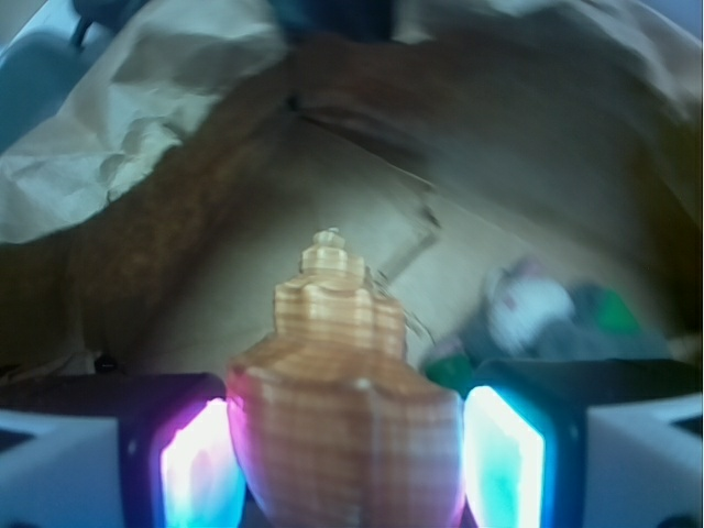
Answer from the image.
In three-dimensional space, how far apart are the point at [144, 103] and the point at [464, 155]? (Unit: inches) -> Approx. 5.4 in
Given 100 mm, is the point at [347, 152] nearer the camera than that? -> No
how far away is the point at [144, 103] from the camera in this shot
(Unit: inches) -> Approx. 3.1 in
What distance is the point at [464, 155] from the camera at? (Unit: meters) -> Approx. 0.167 m
